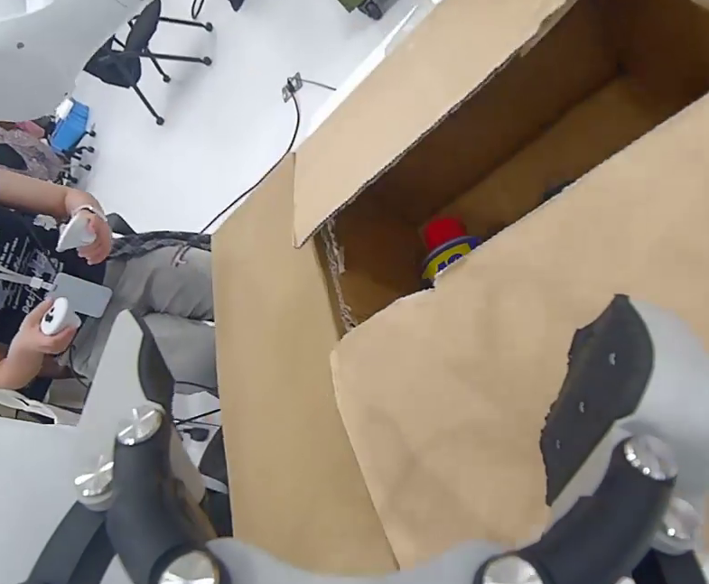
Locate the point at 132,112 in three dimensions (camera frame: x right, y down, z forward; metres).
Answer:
(-1.656, -1.320, 3.193)

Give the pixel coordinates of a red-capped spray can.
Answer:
(446,247)

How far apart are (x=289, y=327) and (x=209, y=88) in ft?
8.74

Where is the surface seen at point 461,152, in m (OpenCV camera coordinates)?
(0.080, -0.106, 0.325)

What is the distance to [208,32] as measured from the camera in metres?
2.83

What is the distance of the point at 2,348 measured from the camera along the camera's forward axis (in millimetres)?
851

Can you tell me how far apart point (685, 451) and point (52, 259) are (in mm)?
1065

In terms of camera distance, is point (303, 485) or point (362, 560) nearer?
point (362, 560)

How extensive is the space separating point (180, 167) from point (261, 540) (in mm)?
2503

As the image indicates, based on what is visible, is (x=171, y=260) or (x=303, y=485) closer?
(x=303, y=485)

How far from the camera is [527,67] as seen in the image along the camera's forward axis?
27.3 centimetres

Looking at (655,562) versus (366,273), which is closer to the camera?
(655,562)

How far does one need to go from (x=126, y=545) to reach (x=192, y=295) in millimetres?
947

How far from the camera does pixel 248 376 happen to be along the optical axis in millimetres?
302

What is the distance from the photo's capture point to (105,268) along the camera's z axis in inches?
37.26

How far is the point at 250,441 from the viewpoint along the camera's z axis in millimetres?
282

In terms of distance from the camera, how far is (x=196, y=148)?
7.782ft

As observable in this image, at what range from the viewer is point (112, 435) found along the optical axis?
0.09 metres
